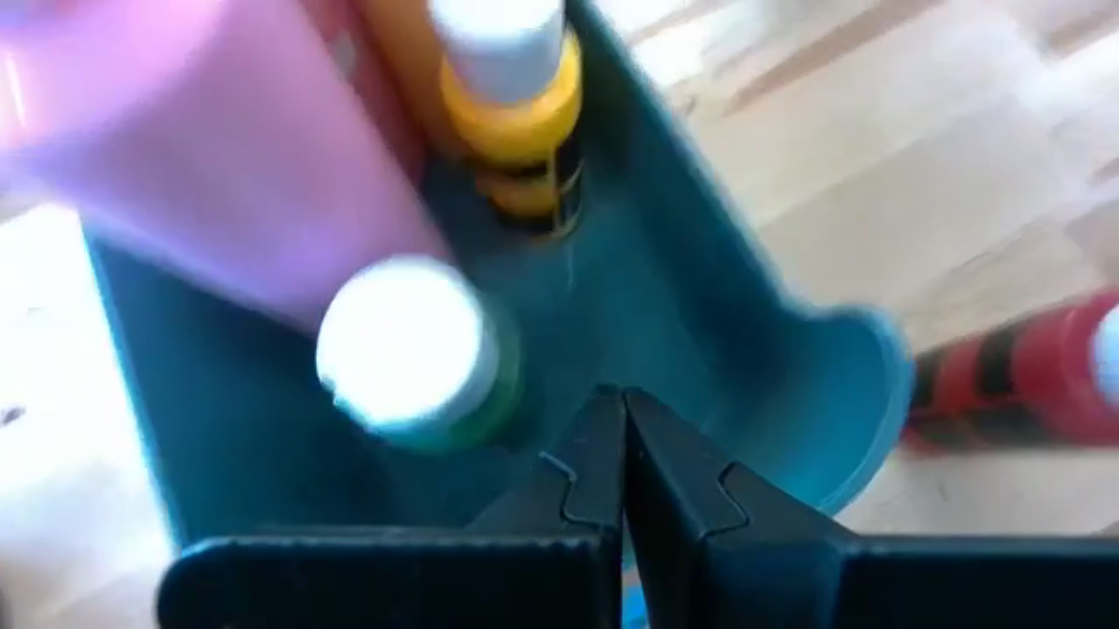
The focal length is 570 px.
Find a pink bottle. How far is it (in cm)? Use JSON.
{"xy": [184, 123], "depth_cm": 6.9}
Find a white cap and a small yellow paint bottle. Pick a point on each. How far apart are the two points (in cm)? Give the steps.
White cap: pixel (499, 34), depth ≈ 10.7 cm
Small yellow paint bottle: pixel (511, 72), depth ≈ 11.5 cm
Offset across the image ≈ 0.4 cm
Depth offset = 11.5 - 10.7 = 0.8 cm
Total distance = sqrt(offset across the image^2 + depth offset^2) = sqrt(0.4^2 + 0.8^2) = 0.9 cm
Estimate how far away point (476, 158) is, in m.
0.148
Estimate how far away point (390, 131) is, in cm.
17.2
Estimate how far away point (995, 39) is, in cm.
21.9
